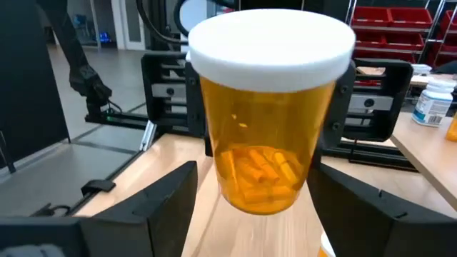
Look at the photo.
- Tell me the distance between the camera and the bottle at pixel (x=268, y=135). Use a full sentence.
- The bottle at pixel (x=268, y=135) has a depth from the camera of 0.069 metres.
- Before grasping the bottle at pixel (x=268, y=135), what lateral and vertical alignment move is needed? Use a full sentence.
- Before approaching the bottle at pixel (x=268, y=135), the arm must first move 0.001 metres right and 0.030 metres up.
